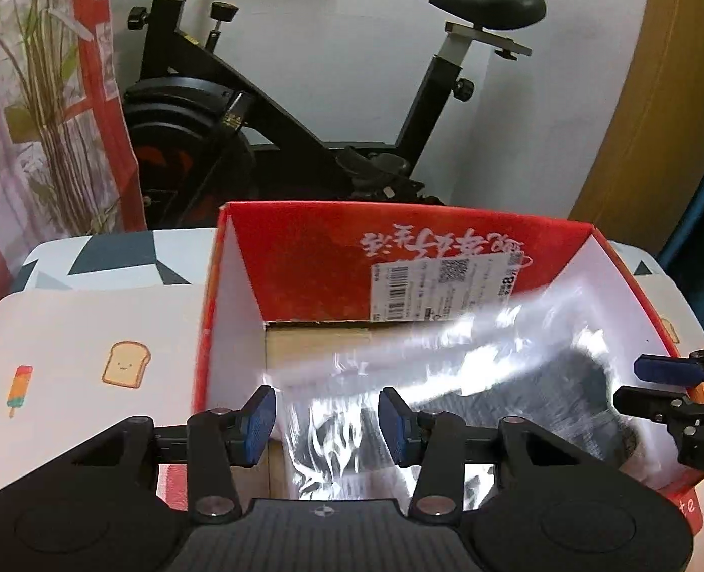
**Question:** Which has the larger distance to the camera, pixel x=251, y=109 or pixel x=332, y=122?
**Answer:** pixel x=332, y=122

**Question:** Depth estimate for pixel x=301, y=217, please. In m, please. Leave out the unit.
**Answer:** 0.236

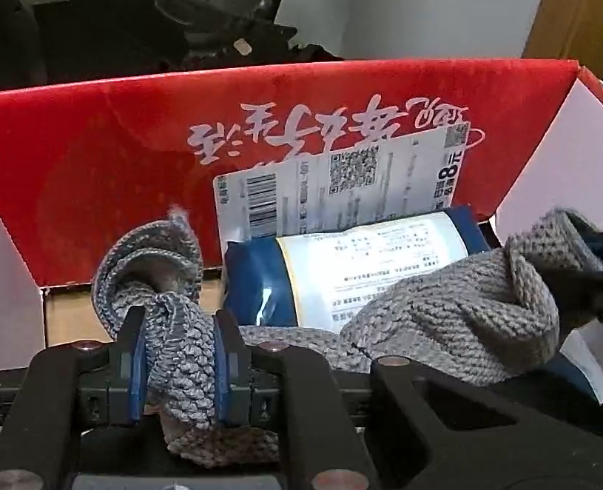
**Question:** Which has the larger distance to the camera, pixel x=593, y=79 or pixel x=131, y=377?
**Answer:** pixel x=593, y=79

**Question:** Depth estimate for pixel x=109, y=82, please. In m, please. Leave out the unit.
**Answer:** 0.181

